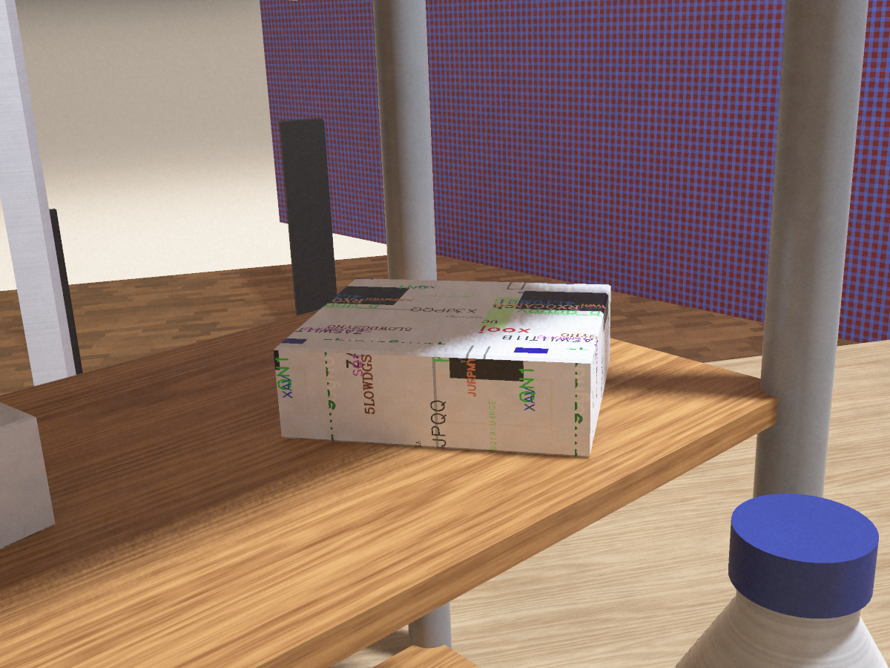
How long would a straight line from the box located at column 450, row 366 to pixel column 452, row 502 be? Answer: From the box located at column 450, row 366 to pixel column 452, row 502 it is 39 millimetres.
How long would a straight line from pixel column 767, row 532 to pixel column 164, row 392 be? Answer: From pixel column 767, row 532 to pixel column 164, row 392 it is 198 millimetres.
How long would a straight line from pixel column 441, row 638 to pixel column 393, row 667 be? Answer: From pixel column 441, row 638 to pixel column 393, row 667 it is 28 millimetres.
